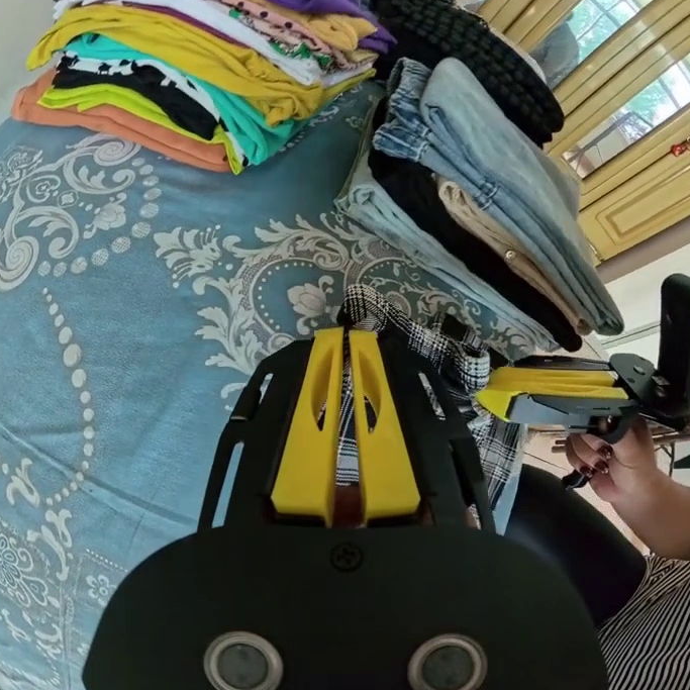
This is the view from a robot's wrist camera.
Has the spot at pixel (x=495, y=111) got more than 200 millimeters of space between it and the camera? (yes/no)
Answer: Yes
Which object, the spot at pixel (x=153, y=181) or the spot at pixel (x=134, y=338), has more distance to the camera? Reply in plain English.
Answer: Between the spot at pixel (x=153, y=181) and the spot at pixel (x=134, y=338), the greater distance from the camera belongs to the spot at pixel (x=153, y=181).
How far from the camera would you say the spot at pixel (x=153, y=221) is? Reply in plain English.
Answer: Measured from the camera, the spot at pixel (x=153, y=221) is 275 millimeters away.
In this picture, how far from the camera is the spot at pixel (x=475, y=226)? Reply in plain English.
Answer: The spot at pixel (x=475, y=226) is at a depth of 311 millimeters.
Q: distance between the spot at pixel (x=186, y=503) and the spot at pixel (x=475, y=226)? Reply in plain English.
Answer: The straight-line distance between the spot at pixel (x=186, y=503) and the spot at pixel (x=475, y=226) is 436 millimeters.
